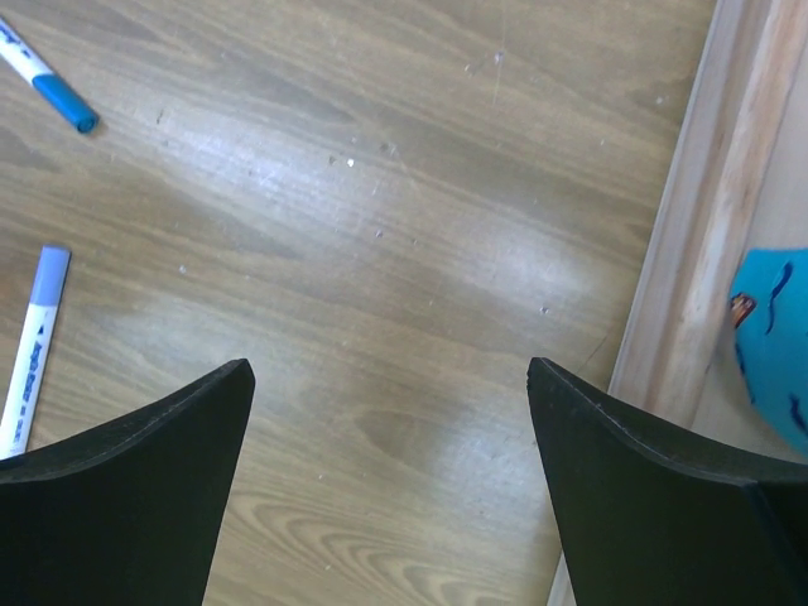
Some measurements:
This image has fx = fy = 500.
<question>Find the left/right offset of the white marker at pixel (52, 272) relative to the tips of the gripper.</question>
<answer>17.6 cm to the left</answer>
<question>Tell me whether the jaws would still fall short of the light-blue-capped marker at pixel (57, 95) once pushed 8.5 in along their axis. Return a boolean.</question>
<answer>false</answer>
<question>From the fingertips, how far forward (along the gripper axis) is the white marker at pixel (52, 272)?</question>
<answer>9.6 cm</answer>
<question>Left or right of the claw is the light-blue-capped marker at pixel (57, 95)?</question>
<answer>left</answer>
